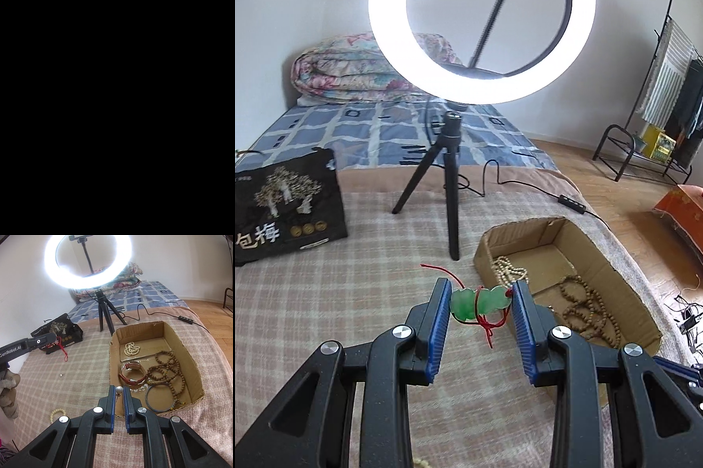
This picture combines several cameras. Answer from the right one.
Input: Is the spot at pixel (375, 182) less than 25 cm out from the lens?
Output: no
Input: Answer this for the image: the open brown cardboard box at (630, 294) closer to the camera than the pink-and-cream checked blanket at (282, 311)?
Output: no
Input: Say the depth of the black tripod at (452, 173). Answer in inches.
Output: Close to 12.3 in.
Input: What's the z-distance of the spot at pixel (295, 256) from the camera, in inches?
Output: It's roughly 11.4 in from the lens.
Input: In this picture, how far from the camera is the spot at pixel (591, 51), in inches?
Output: Roughly 50.0 in.
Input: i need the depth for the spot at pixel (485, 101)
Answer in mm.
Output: Somewhere near 253 mm.
